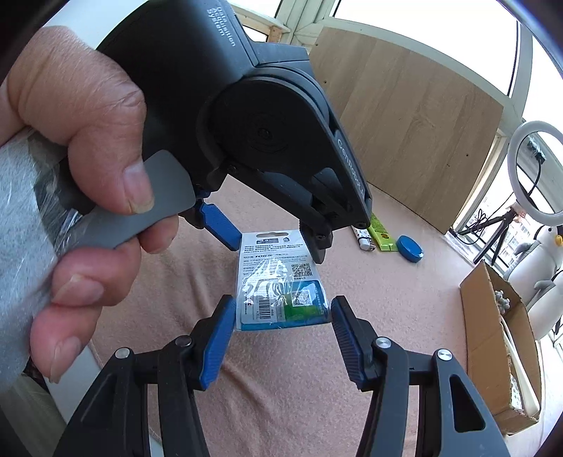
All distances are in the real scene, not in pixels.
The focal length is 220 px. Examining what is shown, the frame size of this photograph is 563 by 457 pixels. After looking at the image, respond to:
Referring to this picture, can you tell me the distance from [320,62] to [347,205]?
23.68 inches

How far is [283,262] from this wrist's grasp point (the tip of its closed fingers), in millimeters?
36

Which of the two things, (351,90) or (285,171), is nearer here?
(285,171)

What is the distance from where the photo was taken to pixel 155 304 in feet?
0.461

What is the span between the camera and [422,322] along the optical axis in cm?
20.0

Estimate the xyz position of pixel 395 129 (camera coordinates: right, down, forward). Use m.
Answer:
(0.271, -0.274, 0.419)

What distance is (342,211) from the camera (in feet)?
0.331

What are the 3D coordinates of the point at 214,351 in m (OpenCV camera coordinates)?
(-0.028, 0.044, 0.077)

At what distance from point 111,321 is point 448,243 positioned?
0.579 metres

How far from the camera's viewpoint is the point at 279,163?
0.252 feet

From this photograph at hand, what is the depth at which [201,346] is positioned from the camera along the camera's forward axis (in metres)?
0.074

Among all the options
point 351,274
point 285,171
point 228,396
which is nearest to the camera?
point 285,171

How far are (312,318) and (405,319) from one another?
0.143 m

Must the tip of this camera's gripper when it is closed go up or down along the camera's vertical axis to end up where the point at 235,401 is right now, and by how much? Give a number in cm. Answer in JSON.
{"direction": "down", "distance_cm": 6.4}

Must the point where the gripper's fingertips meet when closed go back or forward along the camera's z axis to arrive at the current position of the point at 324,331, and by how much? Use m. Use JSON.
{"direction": "forward", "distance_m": 0.038}

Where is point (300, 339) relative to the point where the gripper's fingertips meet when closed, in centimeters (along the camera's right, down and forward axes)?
(1.3, 3.7, 2.7)

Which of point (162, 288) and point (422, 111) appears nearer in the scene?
point (162, 288)

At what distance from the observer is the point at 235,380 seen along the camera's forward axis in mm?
120

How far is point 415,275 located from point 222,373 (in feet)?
0.880

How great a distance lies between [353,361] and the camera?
7.4 centimetres

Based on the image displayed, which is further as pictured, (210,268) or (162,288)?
(210,268)

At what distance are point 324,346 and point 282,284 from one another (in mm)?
66

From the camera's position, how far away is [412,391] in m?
0.134

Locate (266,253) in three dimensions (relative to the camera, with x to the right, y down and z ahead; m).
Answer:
(-0.012, 0.007, 0.164)

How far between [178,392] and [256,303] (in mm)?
81

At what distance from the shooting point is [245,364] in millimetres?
130

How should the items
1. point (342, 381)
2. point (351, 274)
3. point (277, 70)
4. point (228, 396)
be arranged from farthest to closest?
point (351, 274) → point (342, 381) → point (228, 396) → point (277, 70)
